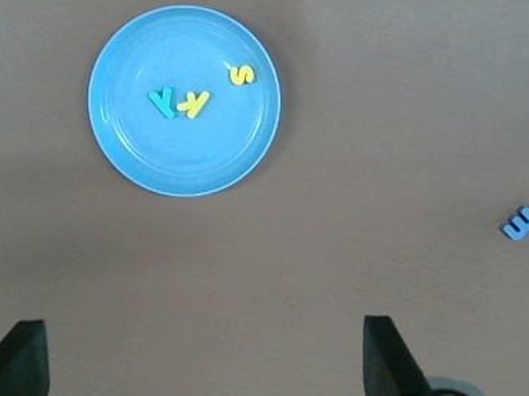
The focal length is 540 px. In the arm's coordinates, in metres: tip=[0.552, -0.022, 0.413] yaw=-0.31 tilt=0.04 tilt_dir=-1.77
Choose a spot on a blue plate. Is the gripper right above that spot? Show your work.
Blue plate: at (184, 50)
Where the gripper would land: (230, 134)
Gap right in the image ~ -0.047 m
Gap up in the image ~ 0.090 m
Image right, in the arm's axes = (cos(yaw), sin(yaw)) = (cos(-0.31), sin(-0.31)) = (0.952, -0.305)
Image up, in the arm's axes = (-sin(yaw), cos(yaw)) = (0.305, 0.952)
Move = gap right * image right + gap up * image up = -0.047 * (0.952, -0.305) + 0.090 * (0.305, 0.952) = (-0.017, 0.100) m
Target = tip + move = (0.552, -0.022) + (-0.017, 0.100) = (0.535, 0.078) m
Length of the move = sqrt((-0.017)**2 + 0.100**2) = 0.101 m
Lined up (within 0.02 m)? 0.101 >= 0.02, so no
